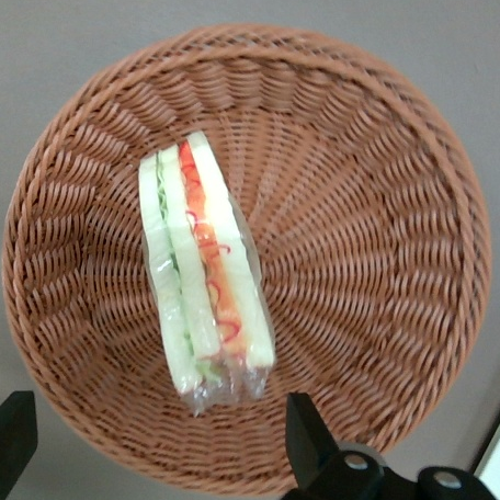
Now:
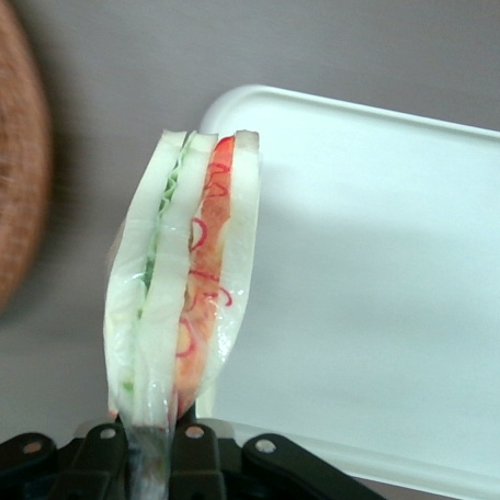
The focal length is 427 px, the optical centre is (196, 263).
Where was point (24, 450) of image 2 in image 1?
on the gripper
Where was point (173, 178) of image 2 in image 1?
moved
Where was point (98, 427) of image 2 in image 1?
on the gripper
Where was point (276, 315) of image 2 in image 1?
out of view
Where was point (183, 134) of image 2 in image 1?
moved
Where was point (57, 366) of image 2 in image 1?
hidden
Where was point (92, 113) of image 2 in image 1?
hidden
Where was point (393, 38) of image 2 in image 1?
out of view
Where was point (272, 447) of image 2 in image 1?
on the gripper
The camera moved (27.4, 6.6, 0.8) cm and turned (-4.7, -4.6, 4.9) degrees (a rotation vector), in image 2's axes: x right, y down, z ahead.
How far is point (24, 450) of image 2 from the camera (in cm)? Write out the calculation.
In image 1: it moves with the camera, so can't triangulate
Depth ≈ 10.6 cm
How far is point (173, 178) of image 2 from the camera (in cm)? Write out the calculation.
In image 1: it moved, so can't triangulate
Depth ≈ 15.4 cm
